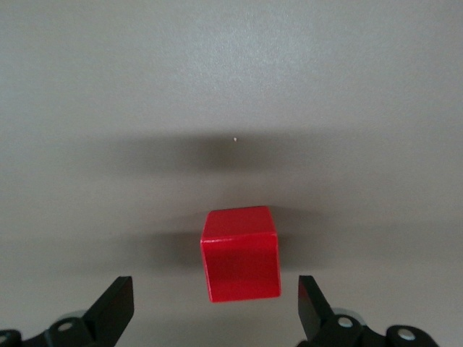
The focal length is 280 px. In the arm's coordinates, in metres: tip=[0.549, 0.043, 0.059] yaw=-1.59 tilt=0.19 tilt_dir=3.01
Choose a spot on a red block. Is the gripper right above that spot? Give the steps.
Red block: at (239, 238)
Where the gripper would land: (218, 261)
Error right in the picture ≈ 0.014 m
Error up in the picture ≈ 0.015 m
Picture right, in the arm's axes = (cos(yaw), sin(yaw)) = (cos(-1.59), sin(-1.59)) = (-0.019, -1.000)
Picture up, in the arm's axes = (-sin(yaw), cos(yaw)) = (1.000, -0.019)
Move = error right × picture right + error up × picture up = 0.014 × (-0.019, -1.000) + 0.015 × (1.000, -0.019) = (0.015, -0.014) m
Target = tip + move = (0.549, 0.043) + (0.015, -0.014) = (0.564, 0.029) m
Length of the move = √(0.015² + (-0.014)²) = 0.021 m
Lined up (within 0.02 m)? 0.021 ≥ 0.02, so no
